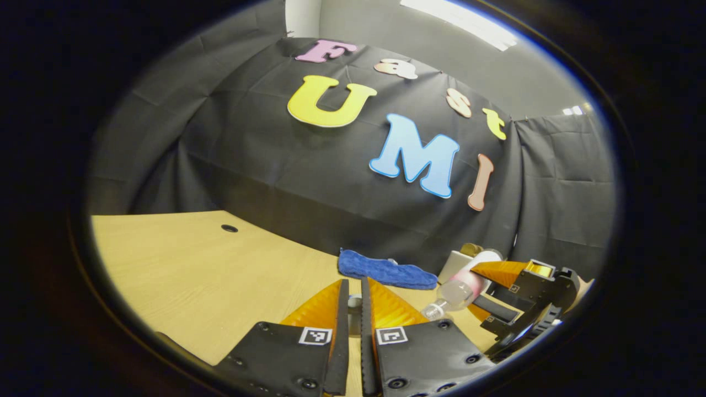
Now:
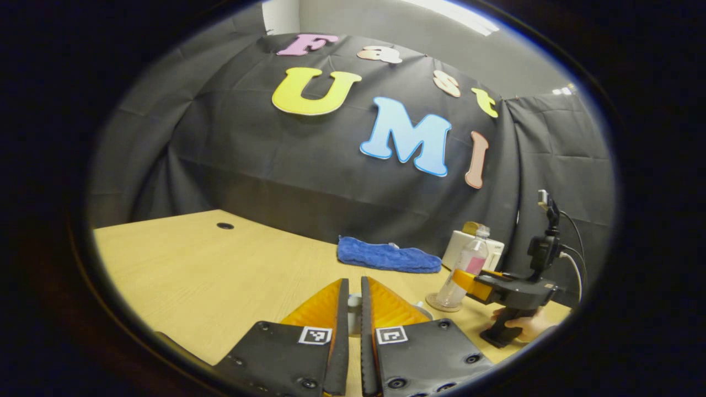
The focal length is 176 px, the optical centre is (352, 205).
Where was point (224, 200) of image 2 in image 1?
[229, 202]
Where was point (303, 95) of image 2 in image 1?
[318, 105]
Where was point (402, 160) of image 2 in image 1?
[409, 179]
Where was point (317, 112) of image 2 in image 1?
[331, 125]
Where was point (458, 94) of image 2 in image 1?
[469, 114]
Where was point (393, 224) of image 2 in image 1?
[394, 241]
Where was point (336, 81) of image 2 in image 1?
[351, 93]
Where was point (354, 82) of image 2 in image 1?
[369, 97]
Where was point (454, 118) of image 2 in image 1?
[463, 139]
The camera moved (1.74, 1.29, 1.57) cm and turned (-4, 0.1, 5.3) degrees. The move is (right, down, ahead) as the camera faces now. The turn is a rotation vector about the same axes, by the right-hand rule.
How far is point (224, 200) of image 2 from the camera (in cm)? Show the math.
In image 1: (229, 202)
Lens distortion: too large to triangulate
Estimated depth: about 59.7 cm
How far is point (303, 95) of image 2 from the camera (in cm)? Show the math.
In image 1: (318, 105)
Lens distortion: too large to triangulate
Estimated depth: about 60.6 cm
